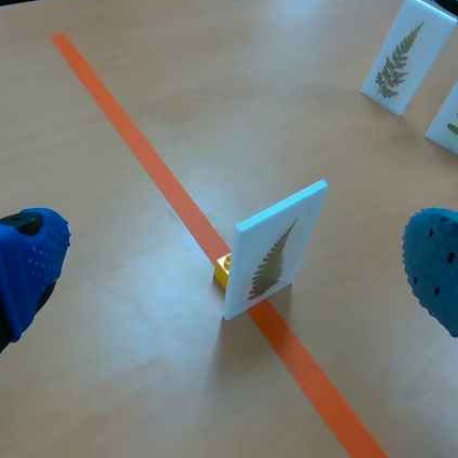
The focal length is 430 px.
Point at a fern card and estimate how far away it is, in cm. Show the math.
Pixel: (420, 29)
Endpoints: (381, 103), (433, 6)
Span in the image = √((433 − 381)² + (103 − 6)²) = 110 px
Real span ≈ 11.0 cm
Depth = focal length × real span ÷ span in the image = 430 × 11.0 ÷ 110 = 43.0 cm
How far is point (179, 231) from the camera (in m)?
0.347
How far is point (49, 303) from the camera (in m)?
0.298
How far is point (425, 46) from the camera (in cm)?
42.8
